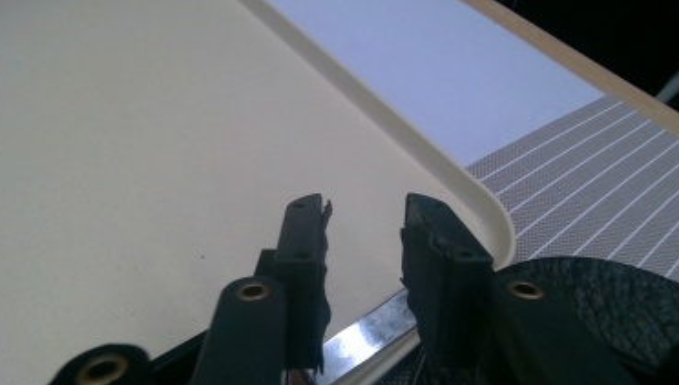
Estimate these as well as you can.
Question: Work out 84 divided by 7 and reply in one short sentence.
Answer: 84 divided by 7 is 12.

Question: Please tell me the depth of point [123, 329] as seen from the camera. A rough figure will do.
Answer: 14 centimeters.

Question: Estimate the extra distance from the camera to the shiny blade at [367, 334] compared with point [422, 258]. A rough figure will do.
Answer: 7 centimeters.

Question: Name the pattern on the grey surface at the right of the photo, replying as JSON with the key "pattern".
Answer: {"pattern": "white stripes"}

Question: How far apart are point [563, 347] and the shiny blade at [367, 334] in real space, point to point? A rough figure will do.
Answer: 11 centimeters.

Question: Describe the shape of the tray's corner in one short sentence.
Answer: The tray's corner is rounded.

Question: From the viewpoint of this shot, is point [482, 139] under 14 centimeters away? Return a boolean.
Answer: False

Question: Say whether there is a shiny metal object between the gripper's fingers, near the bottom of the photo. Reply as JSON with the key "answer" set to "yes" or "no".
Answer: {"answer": "yes"}

